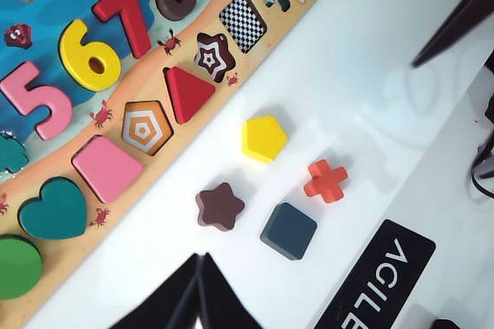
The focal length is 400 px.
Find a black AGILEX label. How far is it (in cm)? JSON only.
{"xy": [367, 293], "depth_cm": 35.1}
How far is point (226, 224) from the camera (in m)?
0.269
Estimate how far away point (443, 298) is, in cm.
37.2
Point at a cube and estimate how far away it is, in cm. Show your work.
Location: (288, 229)
Edges: (269, 218), (309, 244)
Size in the image = sqrt((309 - 269)**2 + (244 - 218)**2) = 48 px
Actual size ~ 3.4 cm
Distance = focal length * actual size / size in the image = 400 * 3.4 / 48 = 28.3 cm
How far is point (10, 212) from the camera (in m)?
0.218
